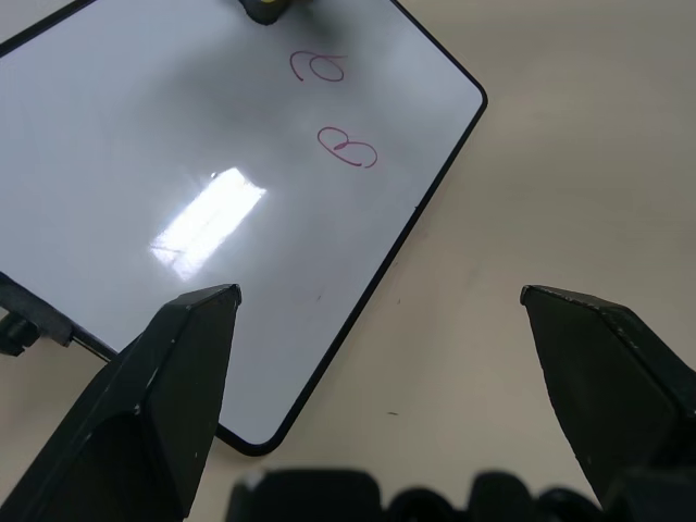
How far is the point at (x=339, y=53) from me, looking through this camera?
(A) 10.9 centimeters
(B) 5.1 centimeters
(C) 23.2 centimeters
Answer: C
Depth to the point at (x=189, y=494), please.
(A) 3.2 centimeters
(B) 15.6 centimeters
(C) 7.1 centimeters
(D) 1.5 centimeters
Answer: C
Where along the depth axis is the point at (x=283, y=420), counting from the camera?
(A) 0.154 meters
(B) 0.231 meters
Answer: A
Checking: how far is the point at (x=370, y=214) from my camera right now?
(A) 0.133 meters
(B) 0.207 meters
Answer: B
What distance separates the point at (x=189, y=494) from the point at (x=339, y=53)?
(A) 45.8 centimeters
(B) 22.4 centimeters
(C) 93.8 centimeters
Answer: B
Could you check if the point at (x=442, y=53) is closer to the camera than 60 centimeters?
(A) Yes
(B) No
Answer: A
